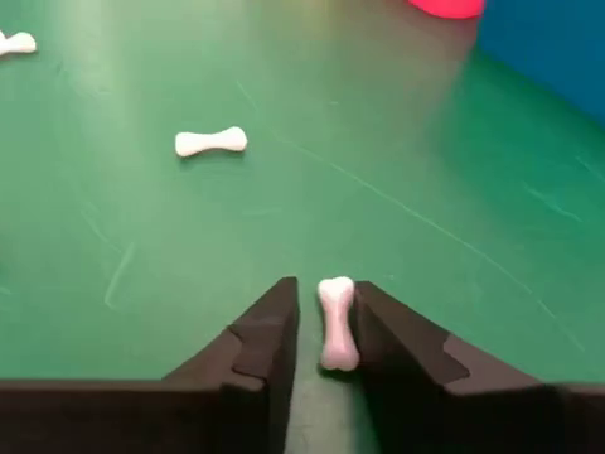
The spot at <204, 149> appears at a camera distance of 130 millimeters.
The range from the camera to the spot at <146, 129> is 134 millimeters.
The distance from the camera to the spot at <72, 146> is 126 millimeters.
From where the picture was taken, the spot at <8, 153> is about 121 millimeters away.
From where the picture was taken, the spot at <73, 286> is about 101 millimeters away.
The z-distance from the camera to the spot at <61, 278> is 102 millimeters.
